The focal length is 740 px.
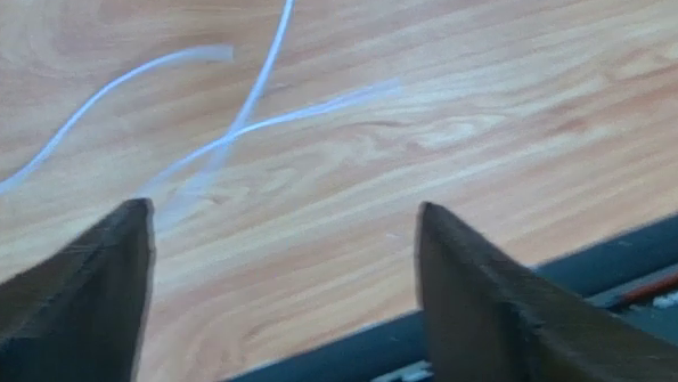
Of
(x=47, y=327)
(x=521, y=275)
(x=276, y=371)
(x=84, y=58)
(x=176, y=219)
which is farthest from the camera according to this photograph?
(x=276, y=371)

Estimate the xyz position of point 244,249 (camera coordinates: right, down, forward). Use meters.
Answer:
(-0.041, 0.025, 0.321)

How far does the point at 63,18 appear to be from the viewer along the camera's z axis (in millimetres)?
279

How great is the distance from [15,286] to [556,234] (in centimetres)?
28.9

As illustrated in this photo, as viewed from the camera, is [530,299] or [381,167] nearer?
[530,299]

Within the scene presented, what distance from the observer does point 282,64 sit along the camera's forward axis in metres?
0.301

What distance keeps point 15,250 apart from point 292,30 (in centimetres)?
14.7

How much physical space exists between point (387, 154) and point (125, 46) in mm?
119

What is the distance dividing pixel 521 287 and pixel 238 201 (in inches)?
8.78

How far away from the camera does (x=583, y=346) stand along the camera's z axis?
3.27 inches

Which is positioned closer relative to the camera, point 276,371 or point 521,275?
point 521,275

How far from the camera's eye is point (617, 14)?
1.060 feet

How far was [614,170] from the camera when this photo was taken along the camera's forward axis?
0.344m

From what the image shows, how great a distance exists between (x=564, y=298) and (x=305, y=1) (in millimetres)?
220

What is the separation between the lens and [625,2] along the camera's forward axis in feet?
1.057

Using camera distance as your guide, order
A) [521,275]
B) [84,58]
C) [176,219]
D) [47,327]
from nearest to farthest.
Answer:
[47,327] → [521,275] → [84,58] → [176,219]

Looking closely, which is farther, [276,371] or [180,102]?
[276,371]

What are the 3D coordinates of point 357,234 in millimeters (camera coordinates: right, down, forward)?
(7, 18, 329)

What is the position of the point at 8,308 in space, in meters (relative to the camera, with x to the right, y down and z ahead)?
(-0.040, 0.014, 0.088)

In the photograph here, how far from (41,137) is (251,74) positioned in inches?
3.50

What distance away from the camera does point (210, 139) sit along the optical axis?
0.305 metres

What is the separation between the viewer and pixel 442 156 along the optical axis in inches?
12.86

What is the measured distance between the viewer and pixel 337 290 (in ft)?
1.100
